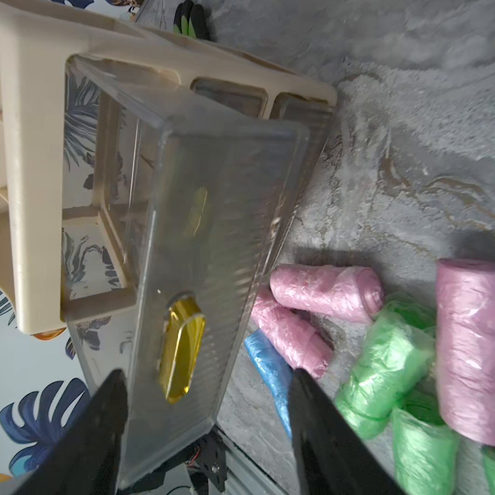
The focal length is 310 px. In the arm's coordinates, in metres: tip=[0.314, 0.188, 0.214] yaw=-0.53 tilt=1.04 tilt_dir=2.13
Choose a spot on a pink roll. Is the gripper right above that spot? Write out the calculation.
Pink roll: pixel (333, 292)
Going straight down, the gripper lands at: (452, 291)
Offset right in the image ≈ -0.080 m
Offset up in the image ≈ -0.020 m
Image right, in the arm's axes = (cos(yaw), sin(yaw)) = (cos(-0.53), sin(-0.53)) = (0.863, -0.506)
Image up, in the arm's axes = (-sin(yaw), cos(yaw)) = (0.506, 0.863)
Move = offset right · image right + offset up · image up = -0.080 · (0.863, -0.506) + (-0.020) · (0.506, 0.863) = (-0.079, 0.023) m
Target = tip + move = (0.314, 0.188) + (-0.079, 0.023) = (0.235, 0.211) m
Length of the move = √((-0.079)² + 0.023²) = 0.082 m
Lined up (within 0.02 m)? 0.082 ≥ 0.02, so no
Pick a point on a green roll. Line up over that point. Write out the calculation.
Green roll: pixel (424, 439)
Going straight down, the gripper lands at: (452, 291)
Offset right in the image ≈ -0.013 m
Offset up in the image ≈ -0.098 m
Image right, in the arm's axes = (cos(yaw), sin(yaw)) = (cos(-0.53), sin(-0.53)) = (0.863, -0.506)
Image up, in the arm's axes = (-sin(yaw), cos(yaw)) = (0.506, 0.863)
Move = offset right · image right + offset up · image up = -0.013 · (0.863, -0.506) + (-0.098) · (0.506, 0.863) = (-0.061, -0.078) m
Target = tip + move = (0.314, 0.188) + (-0.061, -0.078) = (0.253, 0.110) m
Length of the move = √((-0.061)² + (-0.078)²) = 0.099 m
Lined up before moving (within 0.02 m)? 0.099 ≥ 0.02, so no
